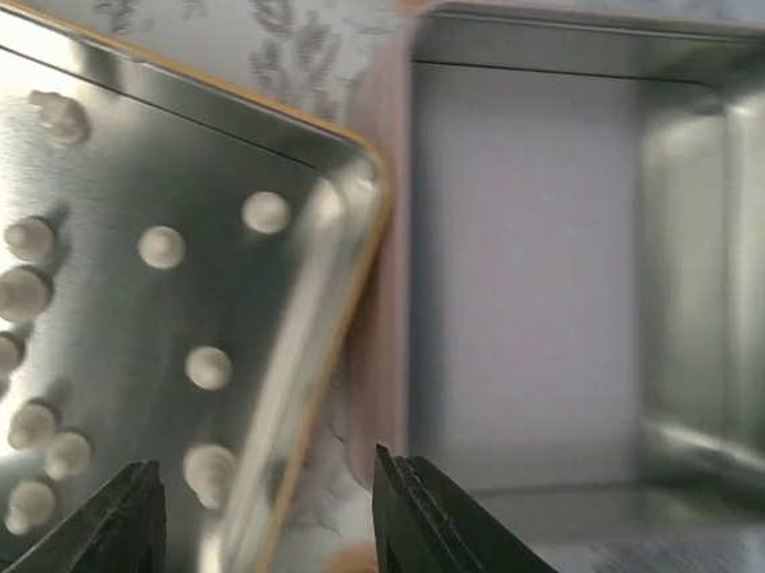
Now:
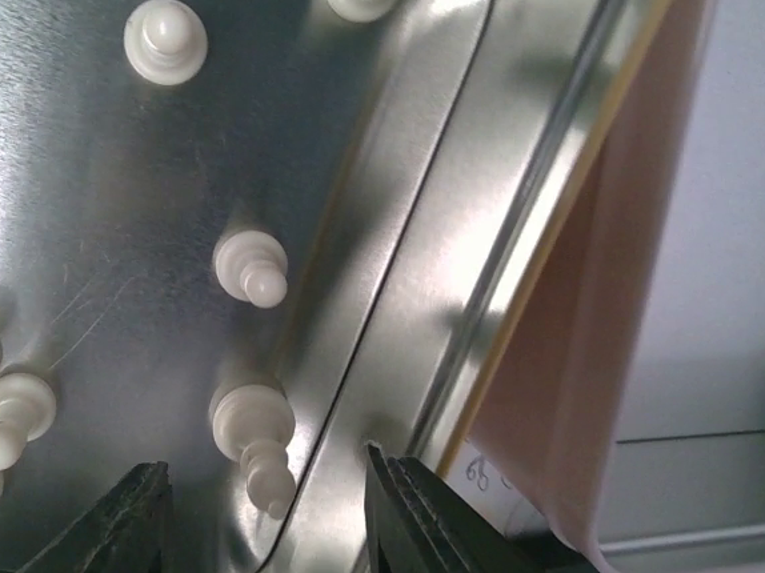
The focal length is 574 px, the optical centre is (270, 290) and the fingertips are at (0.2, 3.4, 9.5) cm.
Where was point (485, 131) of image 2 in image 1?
[344, 285]
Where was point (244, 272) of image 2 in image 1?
[199, 369]
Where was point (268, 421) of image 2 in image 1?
[219, 467]
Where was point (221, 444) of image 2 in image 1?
[190, 477]
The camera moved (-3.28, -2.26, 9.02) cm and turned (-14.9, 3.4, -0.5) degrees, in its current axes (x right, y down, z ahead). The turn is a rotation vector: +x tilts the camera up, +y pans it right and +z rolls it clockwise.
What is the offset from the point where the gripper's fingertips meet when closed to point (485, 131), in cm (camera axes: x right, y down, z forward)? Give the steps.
Match in image 1: (344, 285)
Lens distortion: small
Corrected for the turn = (344, 285) rotated by (14.9, -3.4, 0.5) degrees = (312, 133)
Parallax in x = 312 - 485 = -173 px
Pixels from centre = 312 - 270 = 42 px
Depth = (focal length * move right - pixels from centre * move ahead) / parallax = (574 * (-3.28) - 42 * 9.02) / (-173) = (-1882.72 - 378.84) / (-173) = -2261.56 / (-173) = 13.1 cm
Right of the camera = (x - centre x) * depth / focal length = (485 - 270) * 13.1 / 574 = 4.9 cm
Down from the camera = (y - centre y) * depth / focal length = (131 - 290) * 13.1 / 574 = -3.6 cm
Offset = (right, down, depth) - fingertips = (4.9, -3.6, 13.1) - (0.2, 3.4, 9.5) = (4.7, -7.0, 3.6) cm
Would closing now pinch that exact spot? no
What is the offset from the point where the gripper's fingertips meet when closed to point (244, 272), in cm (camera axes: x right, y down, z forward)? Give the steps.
Match in image 1: (199, 369)
Lens distortion: small
Corrected for the turn = (199, 369) rotated by (14.9, -3.4, 0.5) degrees = (164, 218)
Parallax in x = 164 - 244 = -80 px
Pixels from centre = 164 - 270 = -106 px
Depth = (focal length * move right - pixels from centre * move ahead) / parallax = (574 * (-3.28) - (-106) * 9.02) / (-80) = (-1882.72 - (-956.12)) / (-80) = -926.6 / (-80) = 11.6 cm
Right of the camera = (x - centre x) * depth / focal length = (244 - 270) * 11.6 / 574 = -0.5 cm
Down from the camera = (y - centre y) * depth / focal length = (272 - 290) * 11.6 / 574 = -0.4 cm
Offset = (right, down, depth) - fingertips = (-0.5, -0.4, 11.6) - (0.2, 3.4, 9.5) = (-0.7, -3.8, 2.1) cm
Would closing now pinch that exact spot? no
